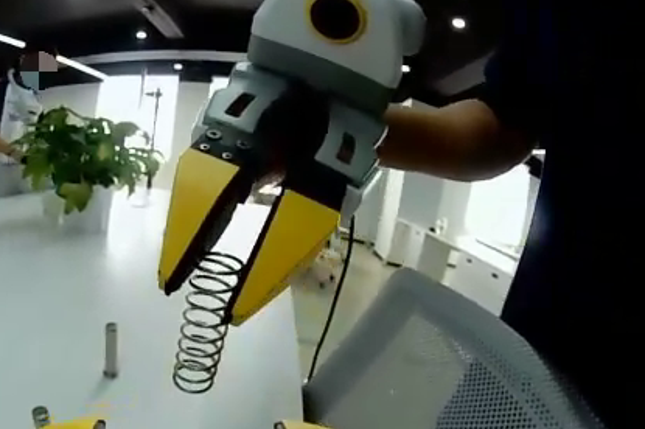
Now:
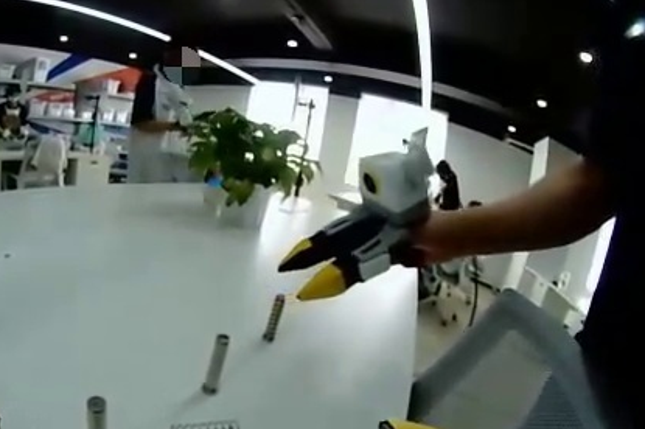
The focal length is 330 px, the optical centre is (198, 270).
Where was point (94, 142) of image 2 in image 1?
out of view
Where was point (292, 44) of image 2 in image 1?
[142, 36]
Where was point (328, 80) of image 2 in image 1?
[178, 67]
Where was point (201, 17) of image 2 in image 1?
[51, 17]
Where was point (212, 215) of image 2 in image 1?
[54, 225]
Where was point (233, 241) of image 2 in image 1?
[80, 249]
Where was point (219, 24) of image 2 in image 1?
[70, 22]
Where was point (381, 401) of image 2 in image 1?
[269, 424]
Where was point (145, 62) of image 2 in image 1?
out of view
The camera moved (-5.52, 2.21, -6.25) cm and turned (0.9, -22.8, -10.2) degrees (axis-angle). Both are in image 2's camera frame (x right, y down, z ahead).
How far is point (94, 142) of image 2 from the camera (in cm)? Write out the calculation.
In image 1: out of view, so can't triangulate
Estimated depth ~ 389.2 cm
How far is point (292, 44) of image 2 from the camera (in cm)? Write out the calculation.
In image 1: (142, 36)
Lens distortion: too large to triangulate
Estimated depth ~ 415.2 cm
